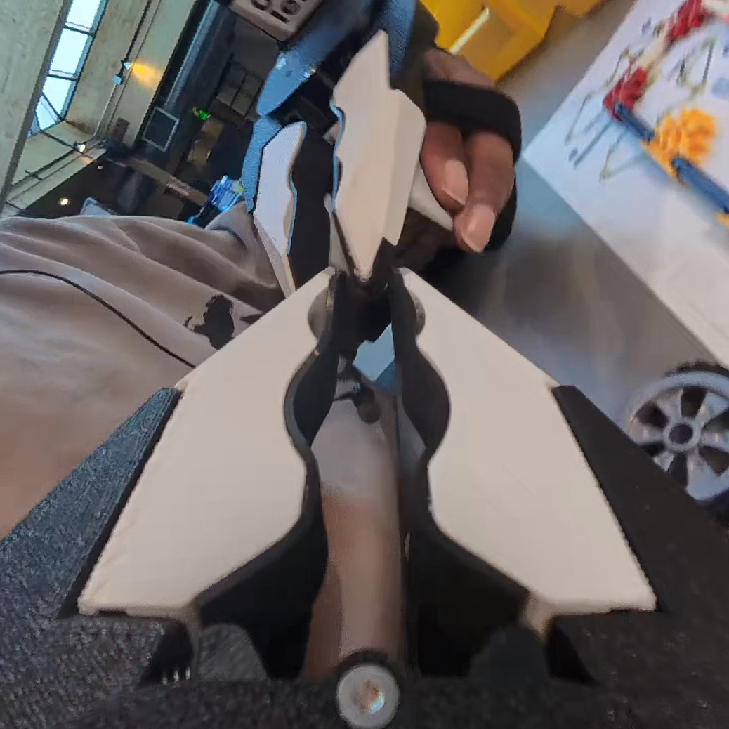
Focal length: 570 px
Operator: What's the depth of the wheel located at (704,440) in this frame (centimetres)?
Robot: It's about 16 centimetres away.
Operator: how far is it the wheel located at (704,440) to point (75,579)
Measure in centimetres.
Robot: It comes to 16 centimetres.
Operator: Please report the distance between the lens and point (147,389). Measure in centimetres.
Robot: Looks like 28 centimetres.
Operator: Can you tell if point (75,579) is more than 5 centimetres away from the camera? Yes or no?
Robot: Yes.
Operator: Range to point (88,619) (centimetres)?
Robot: Maybe 6 centimetres.
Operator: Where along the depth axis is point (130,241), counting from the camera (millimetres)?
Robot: Around 374 millimetres.
